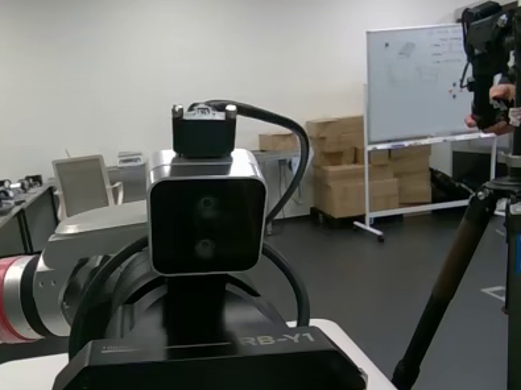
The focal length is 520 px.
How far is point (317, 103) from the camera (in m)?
4.947
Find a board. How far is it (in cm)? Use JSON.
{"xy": [406, 82], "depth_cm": 414.7}
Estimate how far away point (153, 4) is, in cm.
456.3
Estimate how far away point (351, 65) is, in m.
4.912
